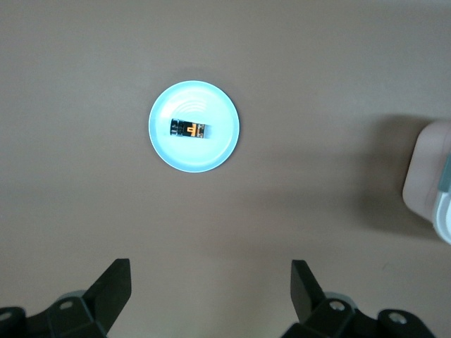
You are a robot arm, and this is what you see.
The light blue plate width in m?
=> About 0.186 metres, judging by the image.
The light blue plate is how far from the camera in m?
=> It's 0.561 metres away.
